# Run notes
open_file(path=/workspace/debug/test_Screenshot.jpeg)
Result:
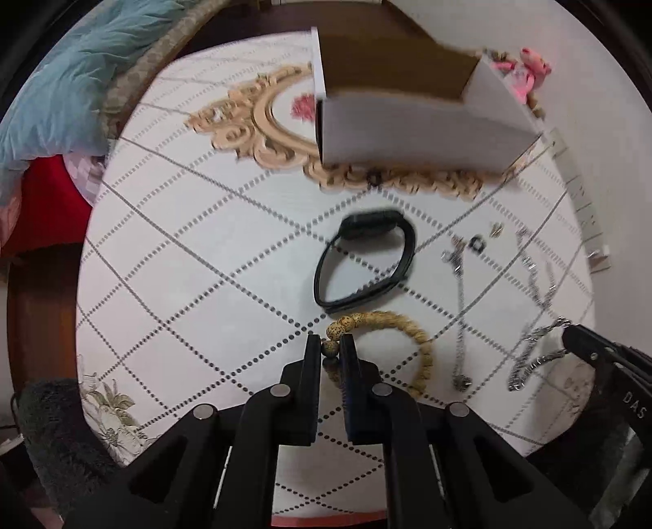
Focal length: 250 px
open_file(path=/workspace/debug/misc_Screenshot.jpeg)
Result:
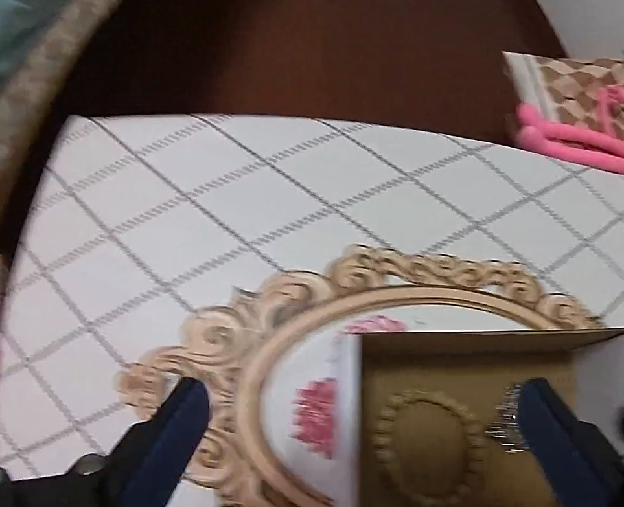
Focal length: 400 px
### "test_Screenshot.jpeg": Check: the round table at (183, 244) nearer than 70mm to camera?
no

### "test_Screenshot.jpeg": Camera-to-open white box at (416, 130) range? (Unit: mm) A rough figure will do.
143mm.

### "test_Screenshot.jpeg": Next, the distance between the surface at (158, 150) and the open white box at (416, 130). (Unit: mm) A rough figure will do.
It's about 240mm.

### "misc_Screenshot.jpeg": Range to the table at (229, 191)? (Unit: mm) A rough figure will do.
The depth is 279mm.

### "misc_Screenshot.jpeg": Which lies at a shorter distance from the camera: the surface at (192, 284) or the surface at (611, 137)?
The surface at (192, 284) is closer to the camera.

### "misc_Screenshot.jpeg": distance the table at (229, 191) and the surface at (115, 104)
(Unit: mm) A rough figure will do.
Roughly 801mm.

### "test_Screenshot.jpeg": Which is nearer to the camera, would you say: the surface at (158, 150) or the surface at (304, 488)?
The surface at (304, 488) sits closer.

